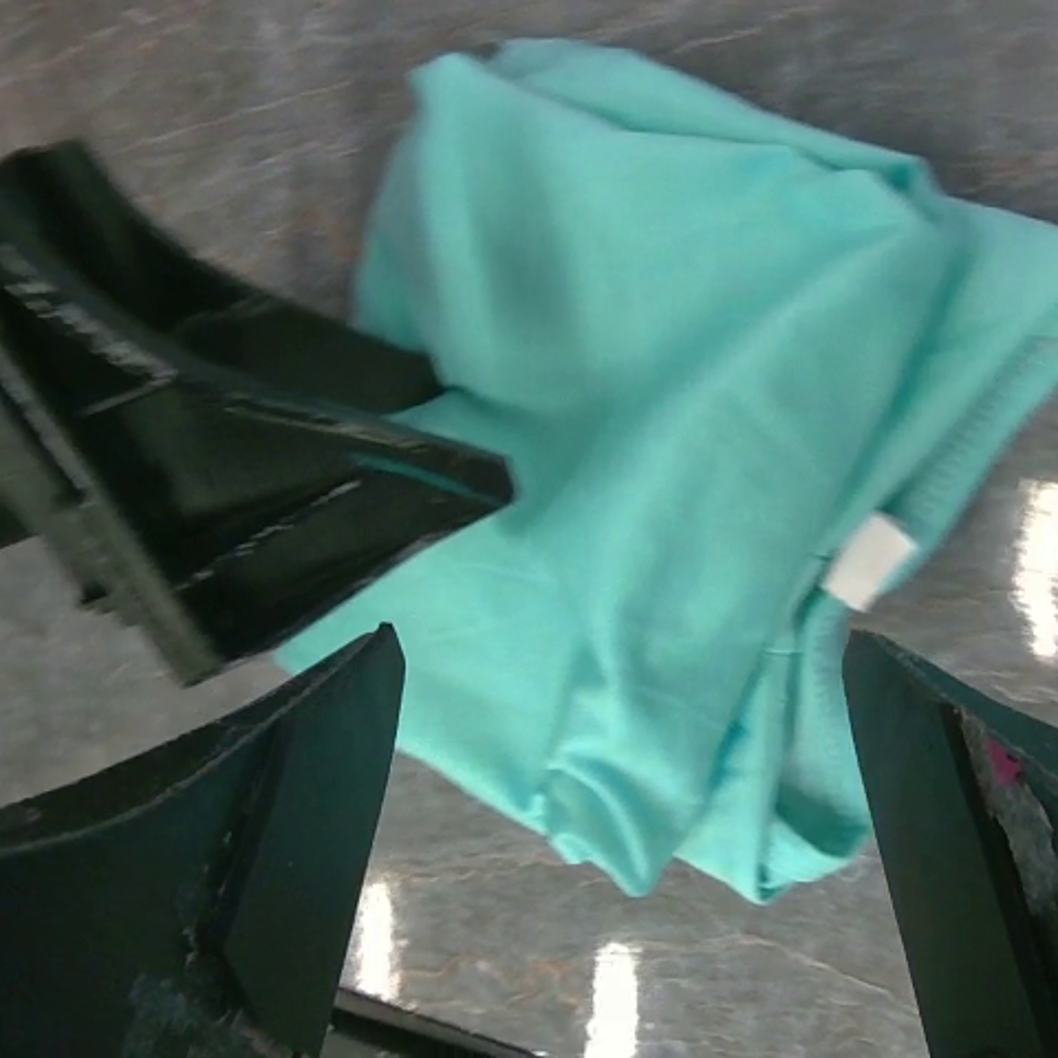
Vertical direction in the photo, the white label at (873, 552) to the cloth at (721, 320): up.
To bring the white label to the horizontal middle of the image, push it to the left.
